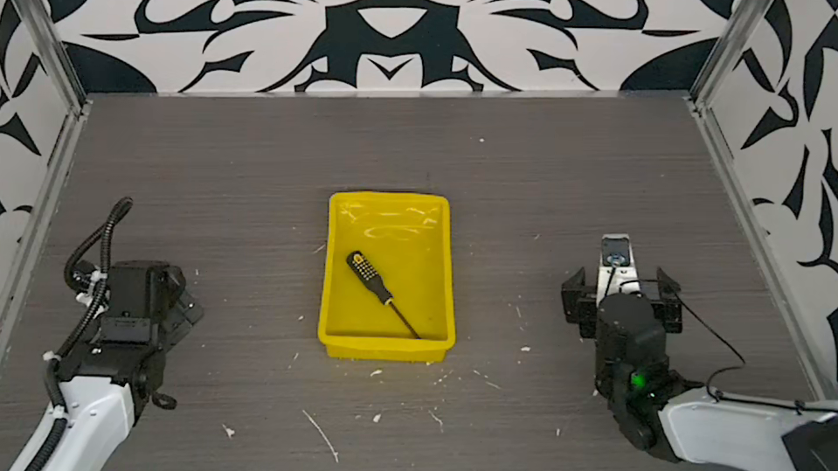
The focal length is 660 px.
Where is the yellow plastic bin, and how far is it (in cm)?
(387, 294), 95.8 cm
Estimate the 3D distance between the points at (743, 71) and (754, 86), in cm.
5.1
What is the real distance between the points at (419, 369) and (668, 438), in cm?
34.2
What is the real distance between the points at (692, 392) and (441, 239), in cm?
38.4
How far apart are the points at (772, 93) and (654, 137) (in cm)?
19.6
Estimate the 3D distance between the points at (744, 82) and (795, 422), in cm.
81.1
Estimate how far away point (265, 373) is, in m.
0.91
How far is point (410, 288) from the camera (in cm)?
97.4
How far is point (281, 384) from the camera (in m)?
0.89
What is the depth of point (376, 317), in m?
0.95
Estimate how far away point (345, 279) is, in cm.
99.2
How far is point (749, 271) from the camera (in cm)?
101.1
